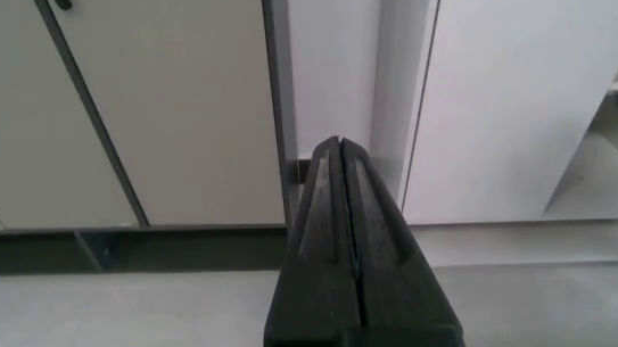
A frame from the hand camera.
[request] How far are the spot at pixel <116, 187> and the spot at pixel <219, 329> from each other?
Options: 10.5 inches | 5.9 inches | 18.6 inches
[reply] 10.5 inches
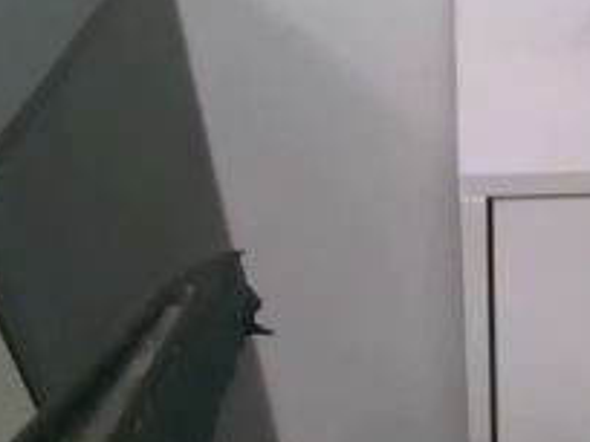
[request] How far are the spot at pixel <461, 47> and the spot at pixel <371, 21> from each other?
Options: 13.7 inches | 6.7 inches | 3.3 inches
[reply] 6.7 inches
